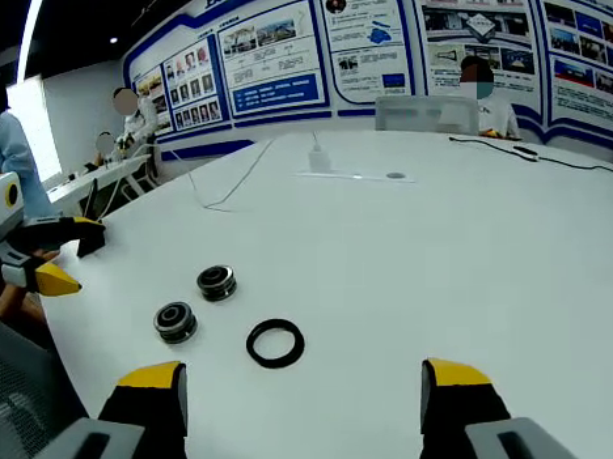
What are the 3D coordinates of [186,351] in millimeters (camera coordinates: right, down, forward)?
(-107, 109, 215)

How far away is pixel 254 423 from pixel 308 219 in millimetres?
308

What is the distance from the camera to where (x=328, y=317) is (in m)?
0.24

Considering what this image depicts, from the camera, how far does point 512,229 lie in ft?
1.00

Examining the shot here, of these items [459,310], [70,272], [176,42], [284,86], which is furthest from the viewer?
[176,42]

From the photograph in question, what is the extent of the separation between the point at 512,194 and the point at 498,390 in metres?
0.40

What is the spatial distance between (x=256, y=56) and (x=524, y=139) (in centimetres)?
248.1

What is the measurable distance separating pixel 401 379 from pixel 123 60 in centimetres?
514.7

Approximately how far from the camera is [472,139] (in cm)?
82.5

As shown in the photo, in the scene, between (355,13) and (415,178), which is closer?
(415,178)

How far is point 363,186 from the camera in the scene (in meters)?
0.51

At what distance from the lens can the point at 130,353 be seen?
0.694 feet

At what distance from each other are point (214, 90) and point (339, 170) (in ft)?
9.16

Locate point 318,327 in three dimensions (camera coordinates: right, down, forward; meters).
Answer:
(0.011, 0.084, 0.227)

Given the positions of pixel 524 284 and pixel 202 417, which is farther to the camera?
pixel 524 284

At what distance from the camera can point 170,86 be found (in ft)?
9.83

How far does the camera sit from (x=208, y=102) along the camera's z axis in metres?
2.86

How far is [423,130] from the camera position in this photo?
1025 mm

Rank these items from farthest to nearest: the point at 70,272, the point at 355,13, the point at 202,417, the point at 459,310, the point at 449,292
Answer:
1. the point at 355,13
2. the point at 70,272
3. the point at 449,292
4. the point at 459,310
5. the point at 202,417

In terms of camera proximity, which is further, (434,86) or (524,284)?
(434,86)

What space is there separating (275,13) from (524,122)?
228.3 cm

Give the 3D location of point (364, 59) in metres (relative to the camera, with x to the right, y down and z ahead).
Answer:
(0.467, -1.363, 1.884)

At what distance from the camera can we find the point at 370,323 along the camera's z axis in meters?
0.22
